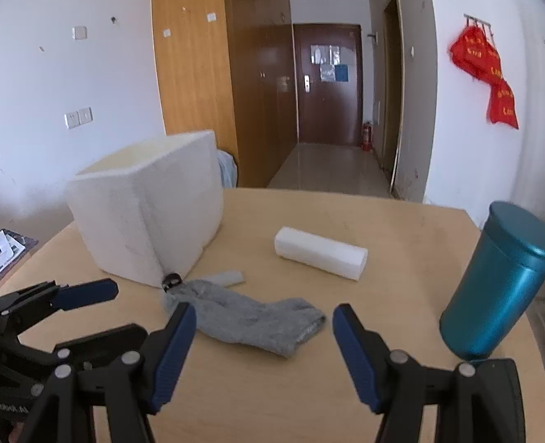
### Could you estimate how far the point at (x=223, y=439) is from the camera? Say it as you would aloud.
One hundred forty-two millimetres

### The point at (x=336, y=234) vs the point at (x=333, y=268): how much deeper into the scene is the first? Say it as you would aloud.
Eighty-six millimetres

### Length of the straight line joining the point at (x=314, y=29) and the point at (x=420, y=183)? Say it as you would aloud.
Three thousand sixty-six millimetres

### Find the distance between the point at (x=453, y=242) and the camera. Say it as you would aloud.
Three hundred fifty-two millimetres

